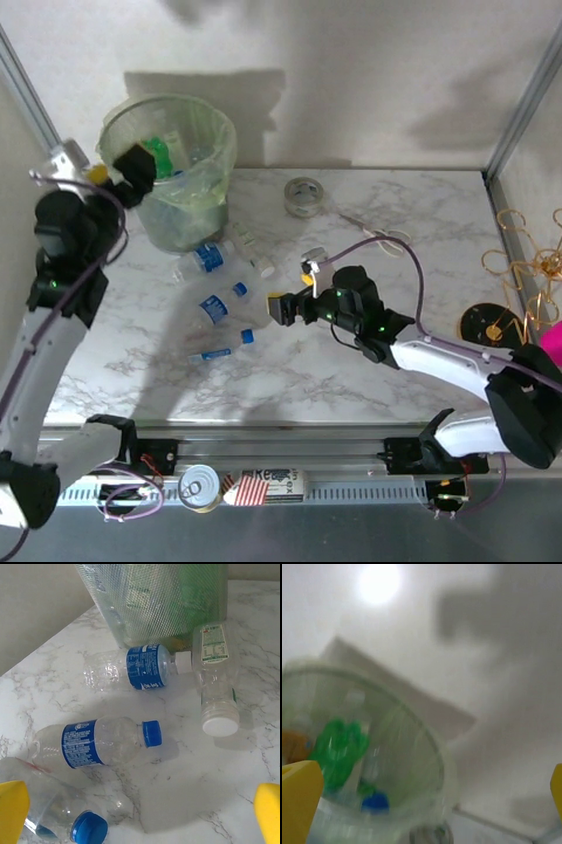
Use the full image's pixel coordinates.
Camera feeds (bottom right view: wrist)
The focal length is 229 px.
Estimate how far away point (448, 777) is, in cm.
33.4
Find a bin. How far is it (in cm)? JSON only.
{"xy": [423, 756], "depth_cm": 38.7}
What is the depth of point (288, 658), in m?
0.452
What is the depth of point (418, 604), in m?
0.418
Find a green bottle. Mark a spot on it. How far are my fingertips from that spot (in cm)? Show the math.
Where the fingertips would meet: pixel (436, 774), depth ~ 9.5 cm
Green bottle: pixel (338, 750), depth ~ 27.6 cm
Forward = object depth - fingertip depth = 27.6 - 9.5 = 18.1 cm
Right of the fingertips ~ -11.7 cm
Down from the fingertips ~ 2.9 cm
Distance = sqrt(forward**2 + right**2 + down**2) = sqrt(18.1**2 + (-11.7)**2 + 2.9**2) = 21.7 cm
